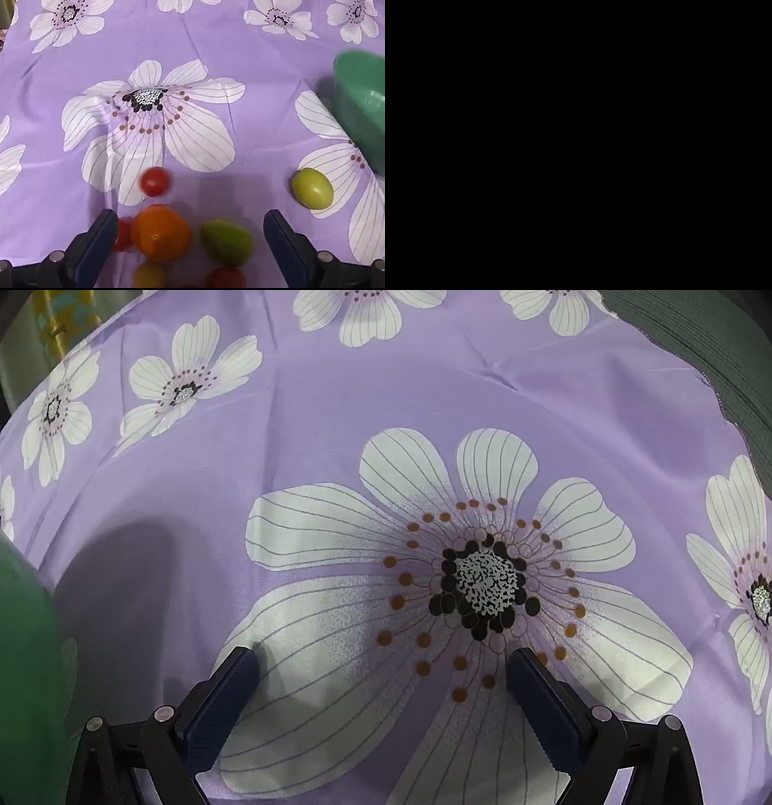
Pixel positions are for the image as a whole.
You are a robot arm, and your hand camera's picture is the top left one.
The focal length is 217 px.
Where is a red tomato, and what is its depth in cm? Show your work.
Pixel: (154, 181)
Edge pixels: (138, 181), (171, 181)
Span in the image = 171 - 138 = 33 px
Actual span ≈ 3.1 cm
Distance = focal length × actual span / span in the image = 217 × 3.1 / 33 = 20.4 cm
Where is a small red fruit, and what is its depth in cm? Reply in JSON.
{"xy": [123, 235], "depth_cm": 15.7}
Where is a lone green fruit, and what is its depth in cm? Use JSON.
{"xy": [312, 188], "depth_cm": 17.6}
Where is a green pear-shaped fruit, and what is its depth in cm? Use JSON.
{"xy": [227, 241], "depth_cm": 14.9}
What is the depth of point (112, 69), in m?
0.33
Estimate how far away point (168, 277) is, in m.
0.15
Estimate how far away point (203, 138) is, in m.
0.24
